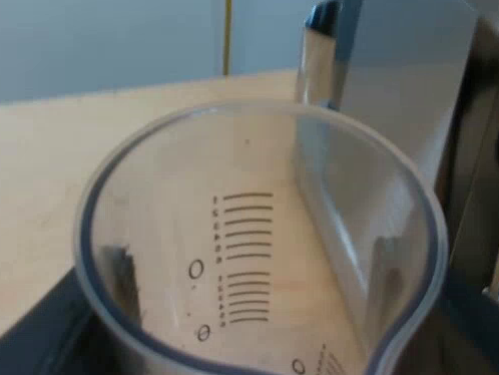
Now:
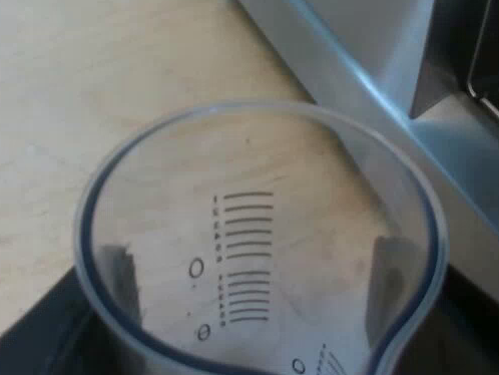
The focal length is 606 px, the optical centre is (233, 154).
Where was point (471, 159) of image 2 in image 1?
hidden
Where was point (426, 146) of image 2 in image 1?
hidden
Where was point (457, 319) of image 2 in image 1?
on the gripper
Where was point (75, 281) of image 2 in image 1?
on the gripper
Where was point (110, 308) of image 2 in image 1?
on the gripper
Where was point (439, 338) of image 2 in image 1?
on the gripper
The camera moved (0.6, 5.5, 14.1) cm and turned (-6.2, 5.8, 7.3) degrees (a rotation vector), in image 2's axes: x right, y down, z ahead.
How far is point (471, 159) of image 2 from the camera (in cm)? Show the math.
In image 1: hidden, so can't triangulate
Depth by eye ≈ 17.7 cm
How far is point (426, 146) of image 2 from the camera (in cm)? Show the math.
In image 1: hidden, so can't triangulate
Depth by eye ≈ 18.4 cm
